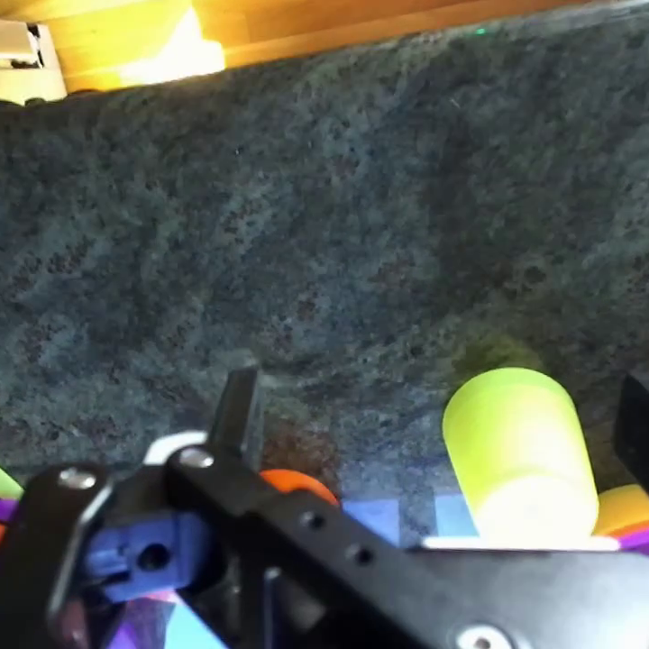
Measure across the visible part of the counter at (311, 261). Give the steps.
Actual span ≈ 25.5 cm
Opposite edges: (283, 61), (345, 494)
Span in pixels = √((345 - 283)² + (494 - 61)²) = 437 px
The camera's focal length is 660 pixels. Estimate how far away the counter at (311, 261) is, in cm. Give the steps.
Distance from the camera = focal length · actual span / span in pixels = 660 · 25.5 / 437 = 38.5 cm
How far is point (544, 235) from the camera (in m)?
0.342
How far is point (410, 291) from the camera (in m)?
0.361
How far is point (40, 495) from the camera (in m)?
0.103
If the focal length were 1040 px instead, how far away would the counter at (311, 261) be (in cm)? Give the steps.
Distance from the camera = focal length · actual span / span in pixels = 1040 · 25.5 / 437 = 60.7 cm
